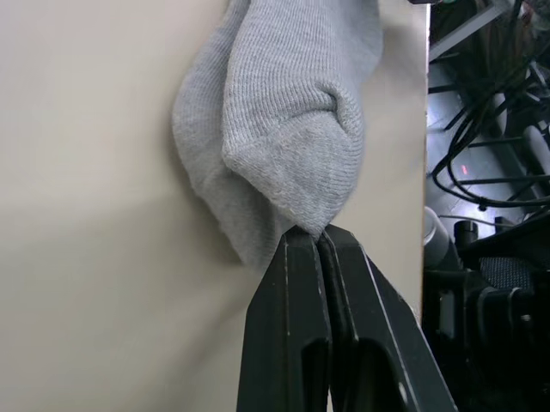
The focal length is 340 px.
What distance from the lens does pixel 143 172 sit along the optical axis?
105mm

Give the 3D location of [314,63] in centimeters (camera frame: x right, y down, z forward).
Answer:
(1.3, -4.5, 10.7)

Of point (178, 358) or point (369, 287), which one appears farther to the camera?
point (178, 358)

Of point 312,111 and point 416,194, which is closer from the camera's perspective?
point 312,111

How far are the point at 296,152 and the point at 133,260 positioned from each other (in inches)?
2.21

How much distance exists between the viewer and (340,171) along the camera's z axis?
0.09 metres

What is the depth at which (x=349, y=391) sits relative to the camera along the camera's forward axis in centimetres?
6.0

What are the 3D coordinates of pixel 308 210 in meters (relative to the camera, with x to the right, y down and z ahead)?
(0.008, 0.001, 0.081)

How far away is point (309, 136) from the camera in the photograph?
3.43 inches

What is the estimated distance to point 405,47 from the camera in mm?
263

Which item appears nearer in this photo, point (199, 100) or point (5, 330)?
point (5, 330)

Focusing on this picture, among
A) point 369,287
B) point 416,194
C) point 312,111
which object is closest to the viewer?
point 369,287

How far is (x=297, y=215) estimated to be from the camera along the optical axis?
8.1 centimetres

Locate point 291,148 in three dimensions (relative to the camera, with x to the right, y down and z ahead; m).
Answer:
(0.004, -0.015, 0.086)

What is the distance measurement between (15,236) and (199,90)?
0.07 m

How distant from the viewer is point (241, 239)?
0.10 metres

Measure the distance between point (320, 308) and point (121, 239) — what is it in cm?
6.4

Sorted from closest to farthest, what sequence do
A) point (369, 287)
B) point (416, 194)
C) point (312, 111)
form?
1. point (369, 287)
2. point (312, 111)
3. point (416, 194)

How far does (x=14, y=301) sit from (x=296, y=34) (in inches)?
4.47

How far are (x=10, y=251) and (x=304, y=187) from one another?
0.07 meters

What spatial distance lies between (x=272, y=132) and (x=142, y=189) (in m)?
0.04

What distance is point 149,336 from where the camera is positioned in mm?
93

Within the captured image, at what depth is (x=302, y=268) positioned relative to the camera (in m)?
0.07
